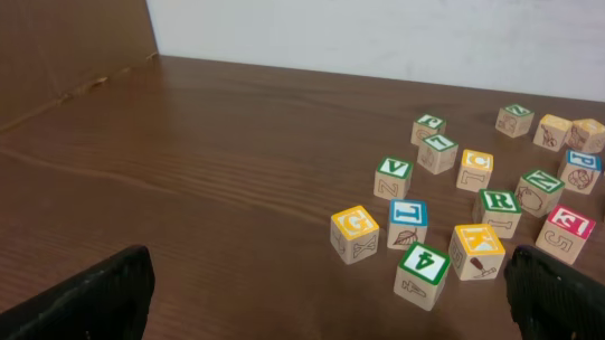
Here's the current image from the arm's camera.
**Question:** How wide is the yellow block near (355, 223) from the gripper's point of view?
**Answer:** approx. 2.8 centimeters

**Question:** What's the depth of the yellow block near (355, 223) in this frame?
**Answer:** approx. 29.3 centimeters

